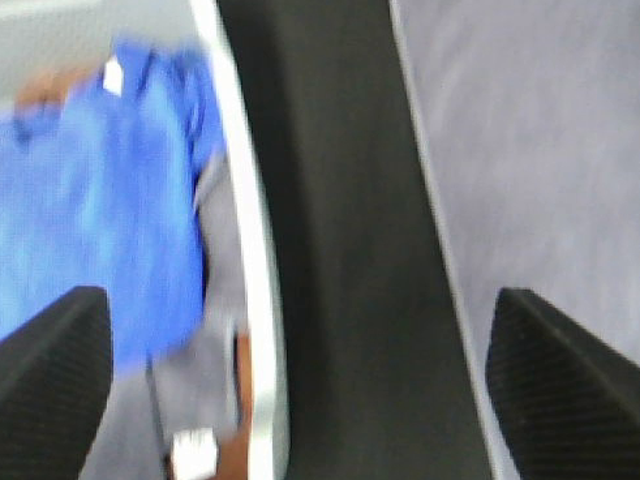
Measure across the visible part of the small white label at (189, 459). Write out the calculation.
Actual span ≈ 2.7 cm
Endpoints: (171, 462), (216, 455)
Span in the image = √((216 - 171)² + (462 - 455)²) = 46 px
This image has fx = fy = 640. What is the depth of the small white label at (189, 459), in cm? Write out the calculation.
Distance = focal length · actual span / span in the image = 640 · 2.7 / 46 = 37.6 cm
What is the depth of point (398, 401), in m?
0.45
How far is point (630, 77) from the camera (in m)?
0.49
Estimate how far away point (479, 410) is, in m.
0.44
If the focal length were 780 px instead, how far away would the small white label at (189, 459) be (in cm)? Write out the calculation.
Distance = focal length · actual span / span in the image = 780 · 2.7 / 46 = 45.8 cm
